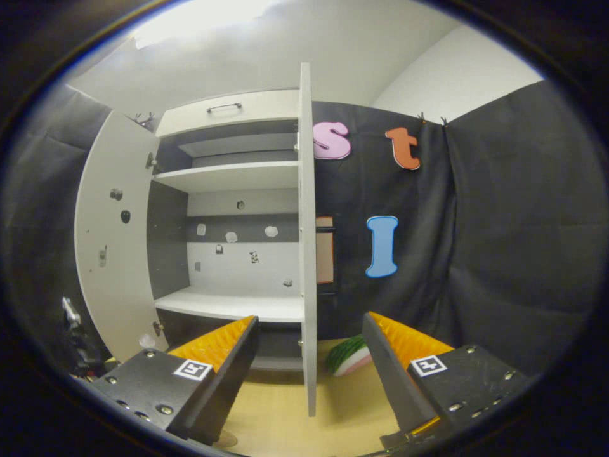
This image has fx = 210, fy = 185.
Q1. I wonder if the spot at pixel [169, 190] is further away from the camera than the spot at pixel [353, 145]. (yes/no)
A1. No.

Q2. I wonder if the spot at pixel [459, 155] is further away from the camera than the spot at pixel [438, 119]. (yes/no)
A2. No.

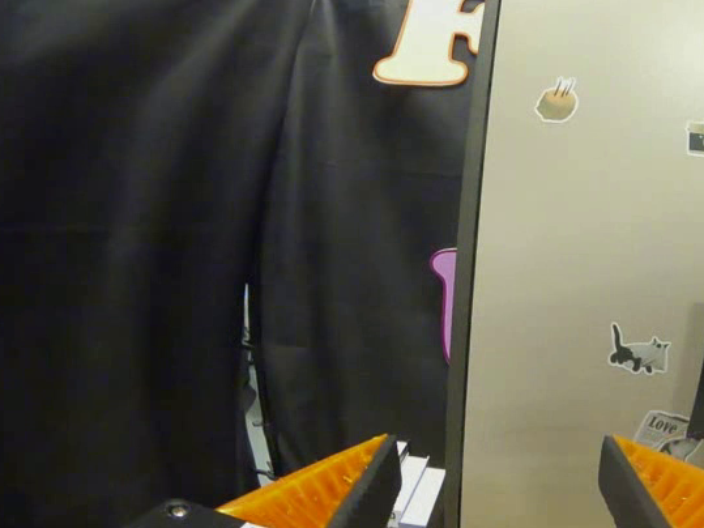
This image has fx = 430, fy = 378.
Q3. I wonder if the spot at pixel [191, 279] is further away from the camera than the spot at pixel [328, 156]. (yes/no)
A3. No.

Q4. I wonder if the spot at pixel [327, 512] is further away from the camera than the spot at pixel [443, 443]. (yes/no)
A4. No.

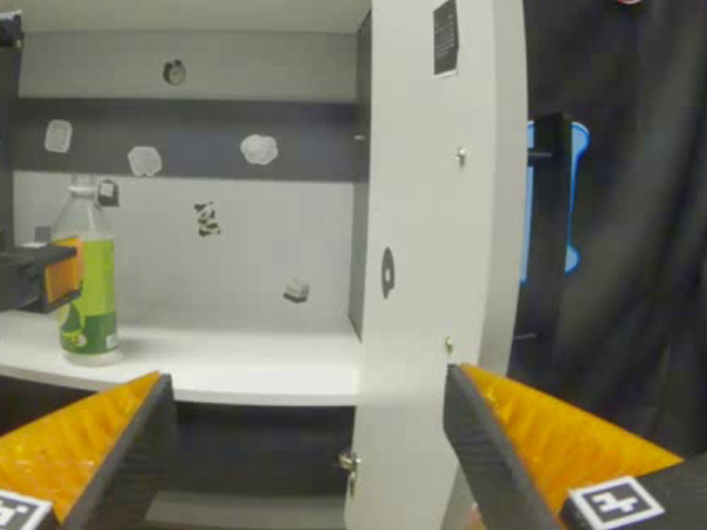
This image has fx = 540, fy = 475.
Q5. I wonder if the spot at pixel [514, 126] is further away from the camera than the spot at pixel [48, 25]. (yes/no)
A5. No.

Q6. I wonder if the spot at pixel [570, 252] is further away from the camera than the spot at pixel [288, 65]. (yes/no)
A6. Yes.

